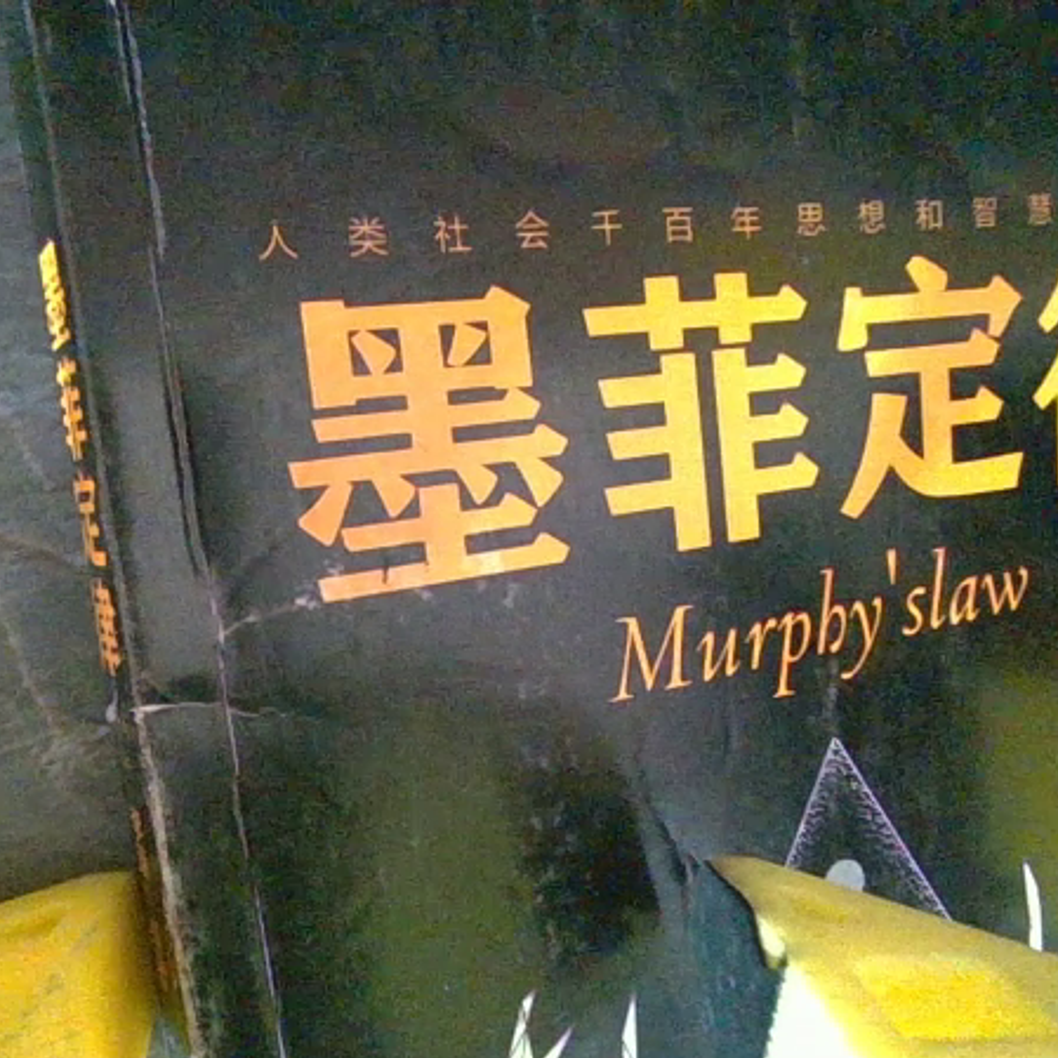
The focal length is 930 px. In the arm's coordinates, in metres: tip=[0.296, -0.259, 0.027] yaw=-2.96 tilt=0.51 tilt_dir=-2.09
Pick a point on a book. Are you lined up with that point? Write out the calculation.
Book: pixel (623, 425)
Going straight down, the gripper lands at: (438, 910)
Error right in the picture ≈ 0.020 m
Error up in the picture ≈ 0.048 m
Picture right, in the arm's axes = (cos(yaw), sin(yaw)) = (cos(-2.96), sin(-2.96)) = (-0.984, -0.181)
Picture up, in the arm's axes = (-sin(yaw), cos(yaw)) = (0.181, -0.984)
Move = error right · picture right + error up · picture up = 0.020 · (-0.984, -0.181) + 0.048 · (0.181, -0.984) = (-0.011, -0.051) m
New position = tip + move = (0.296, -0.259) + (-0.011, -0.051) = (0.285, -0.310) m
Length of the move = √((-0.011)² + (-0.051)²) = 0.052 m
Lined up (within 0.02 m)? 0.052 ≥ 0.02, so no
